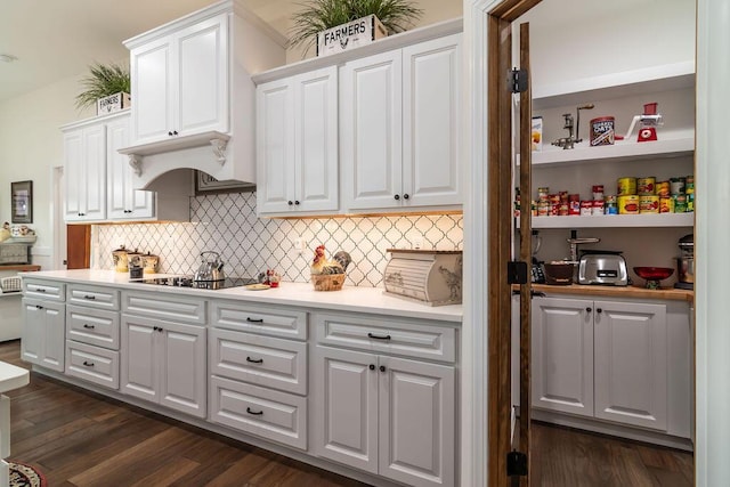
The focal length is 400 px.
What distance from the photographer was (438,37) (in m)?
2.13

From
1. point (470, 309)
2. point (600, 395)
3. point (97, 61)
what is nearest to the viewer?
point (470, 309)

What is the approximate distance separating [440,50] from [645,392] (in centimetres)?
232

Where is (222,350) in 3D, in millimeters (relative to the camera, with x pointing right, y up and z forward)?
(-869, -656, 2439)

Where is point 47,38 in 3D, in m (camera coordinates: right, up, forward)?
(-3.11, 2.01, 3.90)

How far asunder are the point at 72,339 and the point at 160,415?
1153mm

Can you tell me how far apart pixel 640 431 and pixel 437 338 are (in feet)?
5.55

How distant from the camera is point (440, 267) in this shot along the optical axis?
6.48ft

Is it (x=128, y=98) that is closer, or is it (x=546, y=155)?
(x=546, y=155)

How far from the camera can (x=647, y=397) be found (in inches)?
93.7

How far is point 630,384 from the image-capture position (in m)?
2.43

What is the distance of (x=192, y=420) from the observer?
2.66 meters

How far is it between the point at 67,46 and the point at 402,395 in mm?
4702

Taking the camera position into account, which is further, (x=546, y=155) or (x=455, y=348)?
(x=546, y=155)

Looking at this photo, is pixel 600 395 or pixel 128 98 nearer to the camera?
pixel 600 395

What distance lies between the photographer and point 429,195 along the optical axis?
2.17 m

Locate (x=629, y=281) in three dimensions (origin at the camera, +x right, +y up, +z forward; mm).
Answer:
(1759, -251, 2656)

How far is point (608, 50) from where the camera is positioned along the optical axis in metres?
2.73

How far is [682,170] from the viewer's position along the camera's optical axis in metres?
2.54

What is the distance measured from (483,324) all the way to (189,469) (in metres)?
1.79

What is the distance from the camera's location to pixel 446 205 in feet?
7.00

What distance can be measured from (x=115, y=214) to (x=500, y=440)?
365cm

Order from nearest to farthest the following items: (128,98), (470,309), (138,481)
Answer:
(470,309), (138,481), (128,98)
